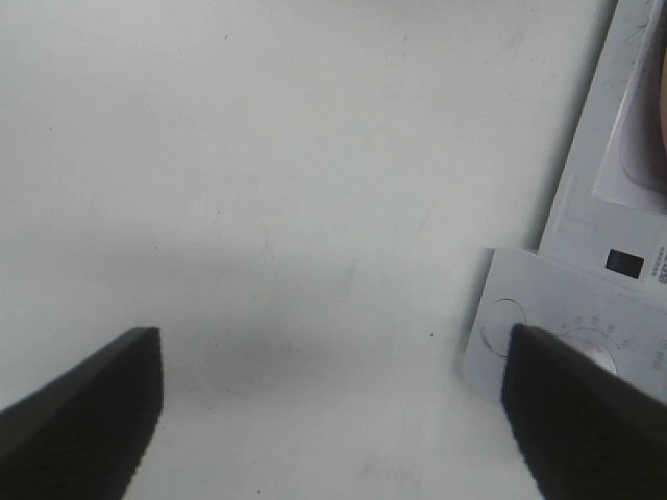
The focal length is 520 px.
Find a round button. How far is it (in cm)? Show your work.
Pixel: (505, 313)
Endpoints: (489, 347), (514, 301)
Size in the image = √((514 − 489)² + (347 − 301)²) = 52 px
Real size ≈ 3.3 cm
Distance = focal length × real size ÷ size in the image = 520 × 3.3 ÷ 52 = 33.0 cm
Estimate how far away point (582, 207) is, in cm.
30.8
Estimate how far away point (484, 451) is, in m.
0.406
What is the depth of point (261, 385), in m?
0.320
